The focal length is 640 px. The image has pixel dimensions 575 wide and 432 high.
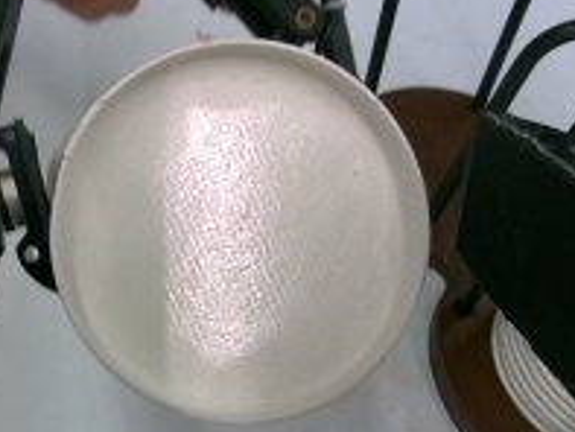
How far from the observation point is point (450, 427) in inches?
10.13

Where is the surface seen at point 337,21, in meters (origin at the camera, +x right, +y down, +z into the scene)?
(0.012, -0.047, 0.157)

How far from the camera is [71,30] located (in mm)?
359

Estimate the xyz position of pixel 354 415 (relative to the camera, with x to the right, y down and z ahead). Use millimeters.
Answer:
(24, 76, 253)

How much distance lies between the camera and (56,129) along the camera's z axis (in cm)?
31.4

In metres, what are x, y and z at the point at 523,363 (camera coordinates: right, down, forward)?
(0.082, 0.052, 0.244)

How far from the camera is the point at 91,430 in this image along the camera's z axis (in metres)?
0.232

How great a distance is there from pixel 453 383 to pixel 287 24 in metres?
0.164

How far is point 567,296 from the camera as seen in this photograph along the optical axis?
0.265ft

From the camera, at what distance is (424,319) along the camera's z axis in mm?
282

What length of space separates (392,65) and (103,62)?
0.166 m

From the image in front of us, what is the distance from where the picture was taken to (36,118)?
316 mm

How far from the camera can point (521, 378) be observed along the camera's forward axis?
24.7cm

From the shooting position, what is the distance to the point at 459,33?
0.404m
